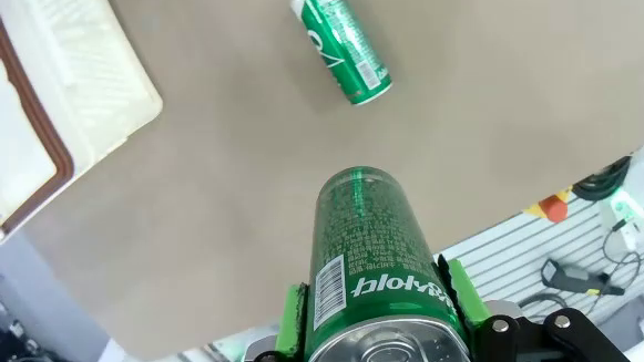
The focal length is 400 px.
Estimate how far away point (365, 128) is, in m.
0.47
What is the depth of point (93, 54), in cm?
31.7
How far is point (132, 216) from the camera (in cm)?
50.5
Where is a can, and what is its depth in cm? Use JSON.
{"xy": [322, 7], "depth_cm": 36.1}
